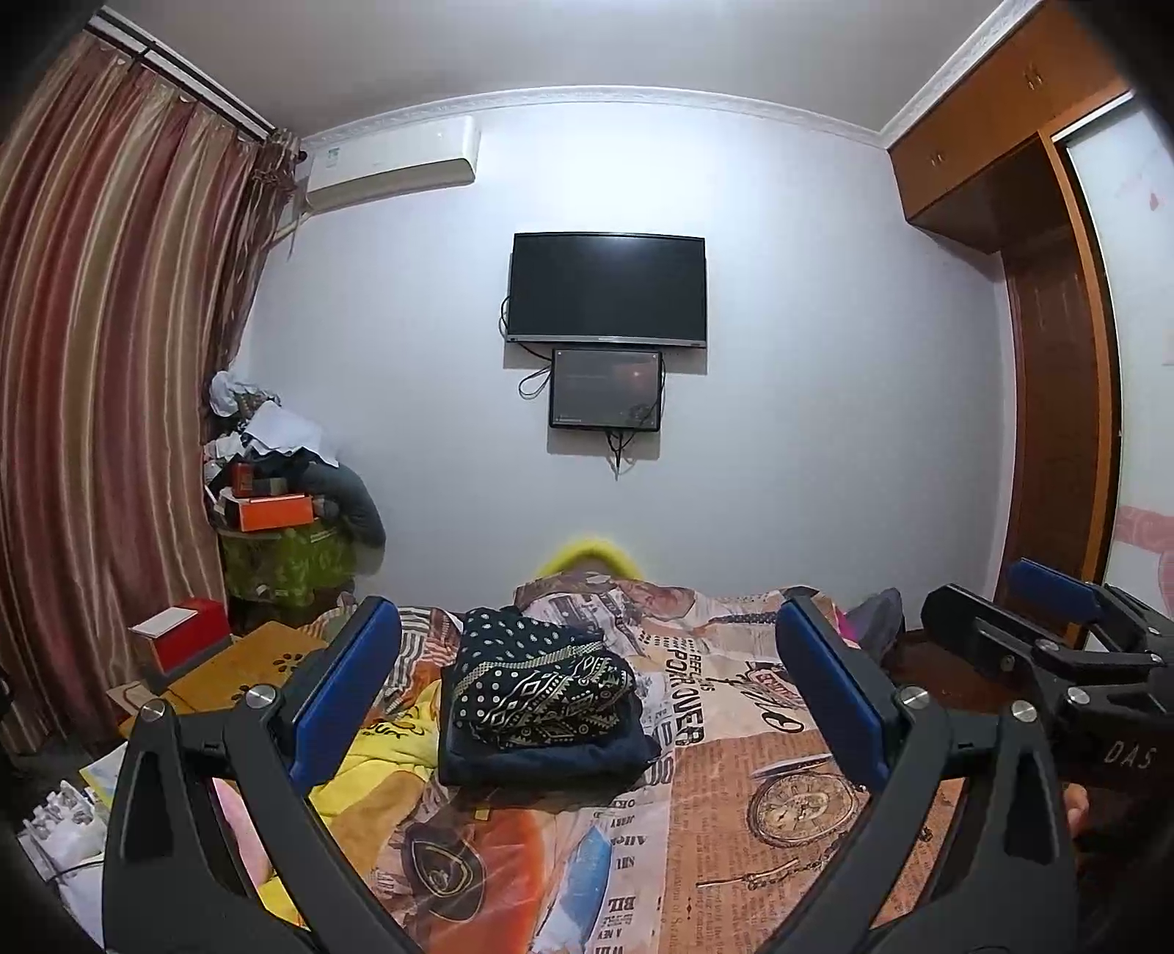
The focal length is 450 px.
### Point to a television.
column 610, row 288

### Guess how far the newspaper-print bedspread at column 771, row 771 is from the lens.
422 mm.

